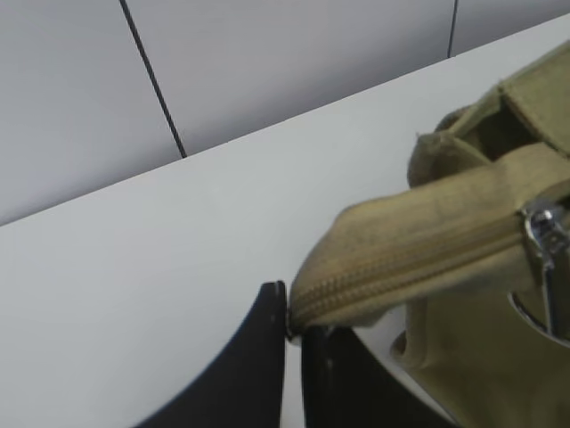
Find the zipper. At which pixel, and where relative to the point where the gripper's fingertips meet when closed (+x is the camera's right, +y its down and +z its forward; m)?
(401,268), offset (0.022, -0.021, -0.027)

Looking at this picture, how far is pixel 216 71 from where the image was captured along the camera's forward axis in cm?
46.6

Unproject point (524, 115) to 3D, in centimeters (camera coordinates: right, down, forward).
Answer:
(7.5, -2.6, 13.9)

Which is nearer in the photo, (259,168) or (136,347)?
(136,347)

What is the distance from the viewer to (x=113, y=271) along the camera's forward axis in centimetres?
37.6

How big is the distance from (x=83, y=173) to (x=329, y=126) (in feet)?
0.875

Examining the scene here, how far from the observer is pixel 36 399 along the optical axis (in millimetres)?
305

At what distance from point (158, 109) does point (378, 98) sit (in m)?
0.242

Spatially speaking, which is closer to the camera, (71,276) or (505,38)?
(71,276)

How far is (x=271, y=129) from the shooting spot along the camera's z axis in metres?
0.485

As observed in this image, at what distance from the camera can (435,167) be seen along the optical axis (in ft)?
0.456

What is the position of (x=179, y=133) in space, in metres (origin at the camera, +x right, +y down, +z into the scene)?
(-0.118, -0.074, 0.491)

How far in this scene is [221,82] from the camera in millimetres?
476

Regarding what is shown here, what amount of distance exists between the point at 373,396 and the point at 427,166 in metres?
0.088

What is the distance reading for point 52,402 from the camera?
30.2 centimetres

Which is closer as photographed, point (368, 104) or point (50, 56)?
point (50, 56)

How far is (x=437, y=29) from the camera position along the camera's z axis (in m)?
0.566

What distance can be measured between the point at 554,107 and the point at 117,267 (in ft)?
1.126
